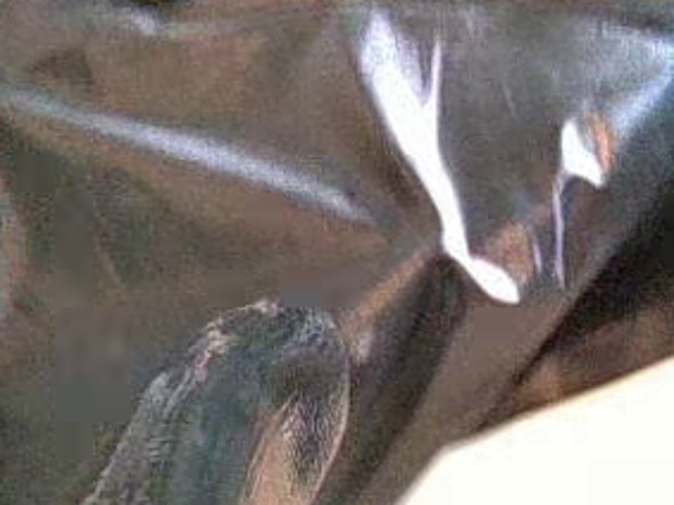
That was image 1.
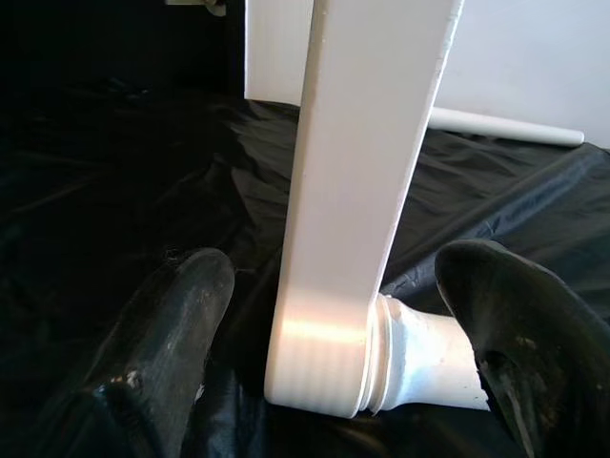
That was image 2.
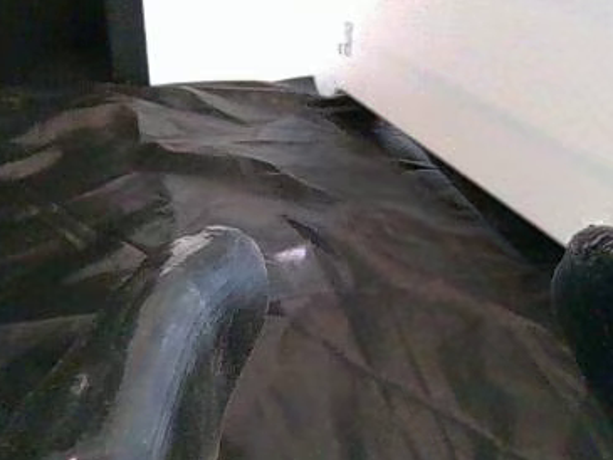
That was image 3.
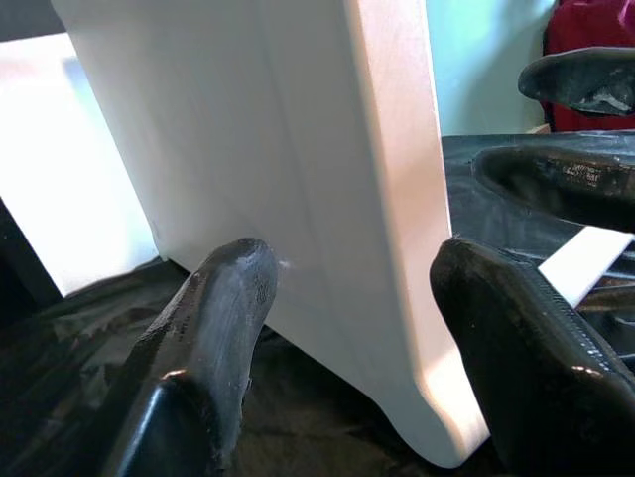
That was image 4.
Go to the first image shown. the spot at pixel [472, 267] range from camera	22.0 centimeters
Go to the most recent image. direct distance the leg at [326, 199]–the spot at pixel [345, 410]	13.9 centimeters
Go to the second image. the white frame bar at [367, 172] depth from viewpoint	12.3 centimeters
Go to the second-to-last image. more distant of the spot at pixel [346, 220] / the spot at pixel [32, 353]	the spot at pixel [346, 220]
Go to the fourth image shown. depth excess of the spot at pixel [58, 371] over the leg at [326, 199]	18.9 centimeters
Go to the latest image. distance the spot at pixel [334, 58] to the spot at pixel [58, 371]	39.3 centimeters
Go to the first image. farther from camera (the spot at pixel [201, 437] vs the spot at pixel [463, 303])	the spot at pixel [463, 303]
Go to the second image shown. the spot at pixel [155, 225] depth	28.7 centimeters
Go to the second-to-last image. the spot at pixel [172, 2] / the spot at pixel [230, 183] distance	22.5 centimeters
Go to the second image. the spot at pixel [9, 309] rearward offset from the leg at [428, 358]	4.4 centimeters
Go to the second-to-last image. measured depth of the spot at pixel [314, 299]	33.6 centimeters
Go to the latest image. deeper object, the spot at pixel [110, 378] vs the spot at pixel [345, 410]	the spot at pixel [110, 378]
